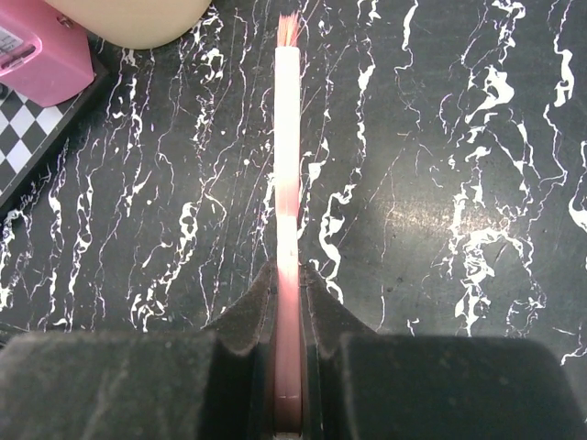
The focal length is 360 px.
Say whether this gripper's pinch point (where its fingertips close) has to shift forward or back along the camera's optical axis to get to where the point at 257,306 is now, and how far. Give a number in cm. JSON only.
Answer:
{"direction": "back", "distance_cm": 5.3}

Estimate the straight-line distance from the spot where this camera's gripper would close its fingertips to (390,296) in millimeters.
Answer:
220

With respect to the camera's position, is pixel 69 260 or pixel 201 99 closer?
pixel 201 99

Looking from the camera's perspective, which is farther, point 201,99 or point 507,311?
point 201,99

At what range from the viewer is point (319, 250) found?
368 millimetres

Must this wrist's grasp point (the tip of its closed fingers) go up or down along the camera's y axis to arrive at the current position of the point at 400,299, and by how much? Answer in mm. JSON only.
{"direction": "down", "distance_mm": 52}

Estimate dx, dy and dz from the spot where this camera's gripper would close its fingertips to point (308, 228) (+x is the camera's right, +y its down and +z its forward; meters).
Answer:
(0.017, -0.015, 0.225)

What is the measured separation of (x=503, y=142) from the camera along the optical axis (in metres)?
0.326

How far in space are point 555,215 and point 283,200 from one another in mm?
282

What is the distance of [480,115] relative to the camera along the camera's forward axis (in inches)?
13.17

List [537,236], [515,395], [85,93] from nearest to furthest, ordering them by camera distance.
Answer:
[515,395] → [537,236] → [85,93]

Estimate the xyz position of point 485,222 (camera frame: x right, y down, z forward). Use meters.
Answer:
(0.173, -0.001, 0.323)

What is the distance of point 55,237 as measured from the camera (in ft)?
1.578

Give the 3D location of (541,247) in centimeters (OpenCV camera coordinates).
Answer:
(21.4, 2.1, 30.8)

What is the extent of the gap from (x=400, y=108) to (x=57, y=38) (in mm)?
409

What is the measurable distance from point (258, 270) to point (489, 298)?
0.223m

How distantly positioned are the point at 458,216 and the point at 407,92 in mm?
133

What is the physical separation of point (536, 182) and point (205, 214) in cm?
33.1

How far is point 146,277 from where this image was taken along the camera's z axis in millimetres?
429

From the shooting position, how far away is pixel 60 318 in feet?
1.522

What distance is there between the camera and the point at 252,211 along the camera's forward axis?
1.297ft

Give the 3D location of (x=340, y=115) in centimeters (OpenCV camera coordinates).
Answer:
(4.9, -11.4, 37.6)

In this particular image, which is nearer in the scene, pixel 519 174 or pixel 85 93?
pixel 519 174

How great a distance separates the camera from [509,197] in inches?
12.58

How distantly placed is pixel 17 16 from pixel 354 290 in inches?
18.22

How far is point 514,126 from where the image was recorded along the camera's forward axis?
324 mm

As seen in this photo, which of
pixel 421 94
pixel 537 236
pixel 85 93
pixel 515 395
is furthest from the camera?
pixel 85 93
